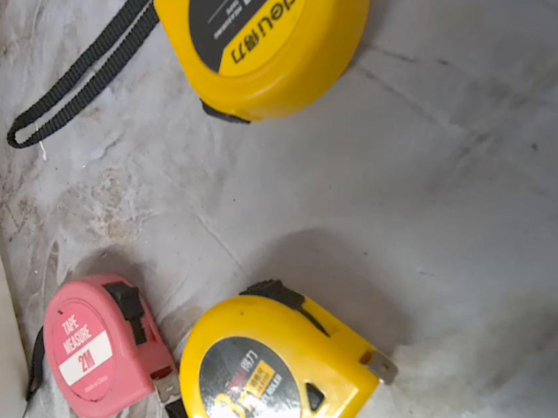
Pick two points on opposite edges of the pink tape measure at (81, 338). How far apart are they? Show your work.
Actual span ≈ 5.6 cm
Edge pixels: (58, 291), (118, 411)
Span in the image = sqrt((118 - 58)^2 + (411 - 291)^2) = 134 px
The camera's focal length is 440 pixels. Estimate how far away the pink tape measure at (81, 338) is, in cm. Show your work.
Distance from the camera = focal length * actual span / span in the image = 440 * 5.6 / 134 = 18.4 cm
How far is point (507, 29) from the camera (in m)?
0.106
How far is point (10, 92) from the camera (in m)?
0.233
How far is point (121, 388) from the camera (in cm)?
18.1
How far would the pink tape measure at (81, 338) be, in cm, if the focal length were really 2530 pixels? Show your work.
Distance from the camera = focal length * actual span / span in the image = 2530 * 5.6 / 134 = 105.7 cm
